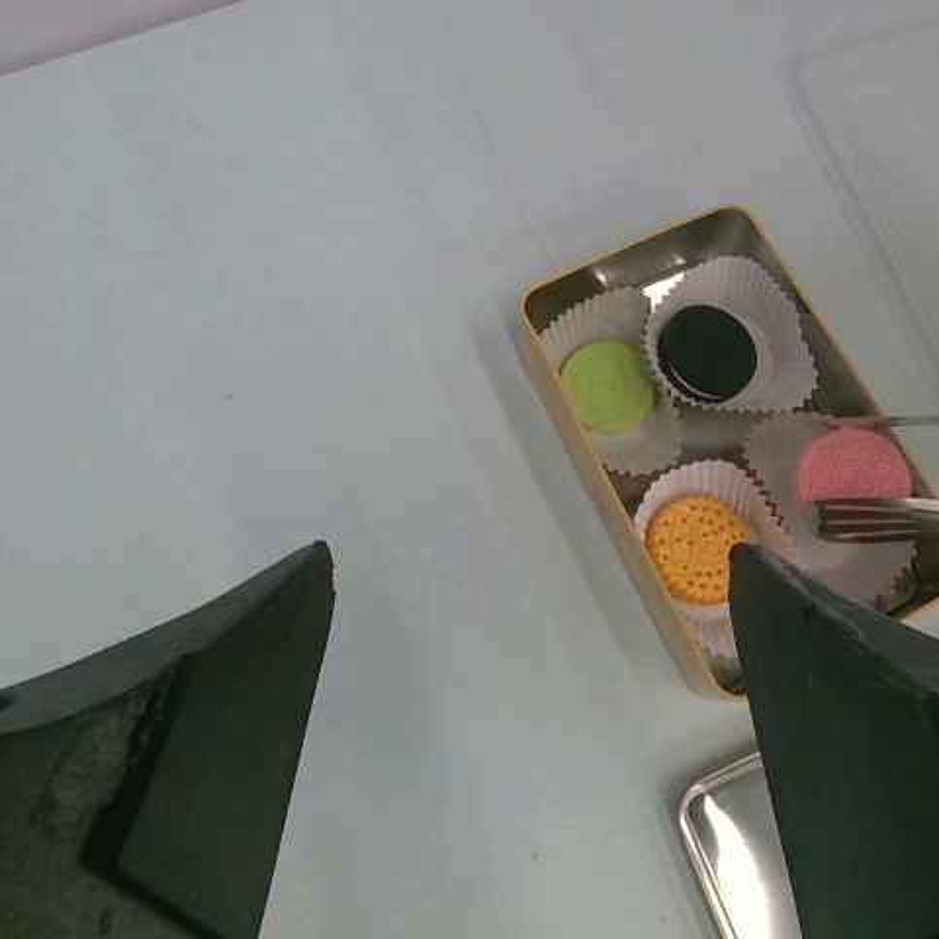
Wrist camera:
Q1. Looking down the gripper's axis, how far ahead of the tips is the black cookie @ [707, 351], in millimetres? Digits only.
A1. 184

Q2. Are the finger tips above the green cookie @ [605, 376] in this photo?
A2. no

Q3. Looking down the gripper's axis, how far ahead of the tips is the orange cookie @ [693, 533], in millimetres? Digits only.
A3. 108

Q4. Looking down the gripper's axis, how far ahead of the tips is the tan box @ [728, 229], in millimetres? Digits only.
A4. 224

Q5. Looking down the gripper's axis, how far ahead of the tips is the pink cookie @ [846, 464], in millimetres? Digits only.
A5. 128

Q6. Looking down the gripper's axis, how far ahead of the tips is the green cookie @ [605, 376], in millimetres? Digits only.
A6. 181

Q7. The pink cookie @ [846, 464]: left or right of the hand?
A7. right

